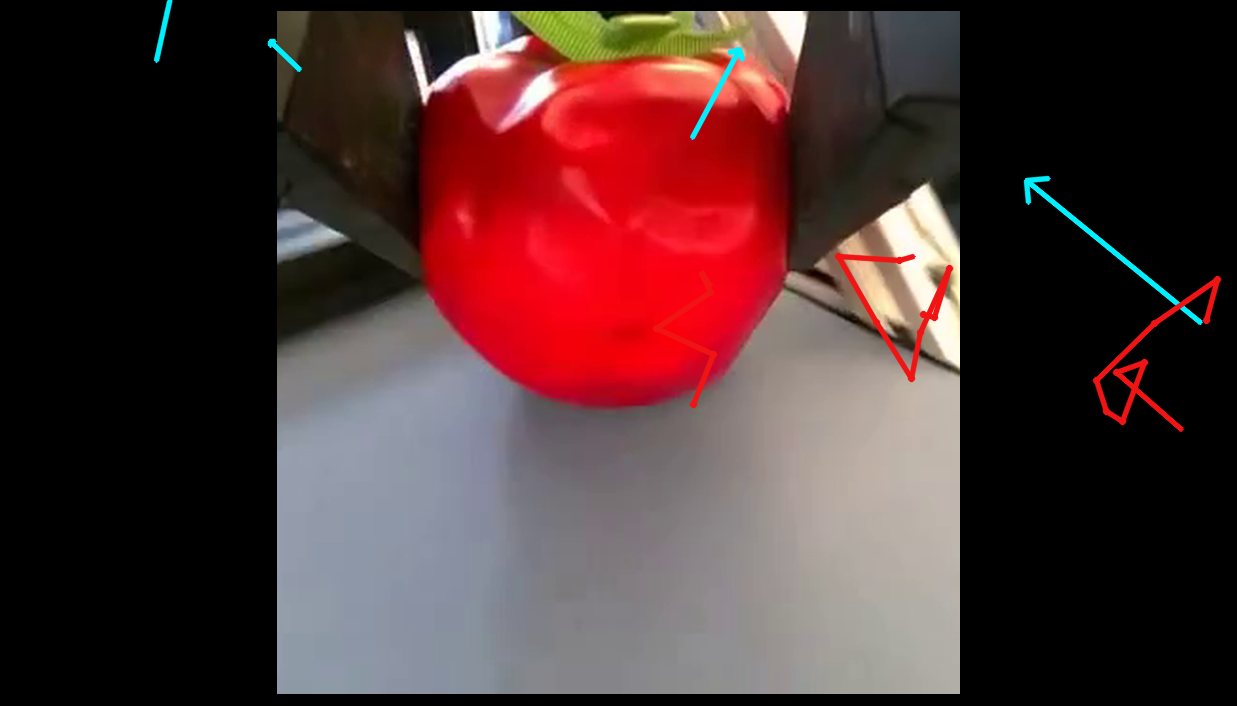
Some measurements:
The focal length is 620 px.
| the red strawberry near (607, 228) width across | 5.1 centimeters |
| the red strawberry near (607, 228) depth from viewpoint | 8.0 centimeters |
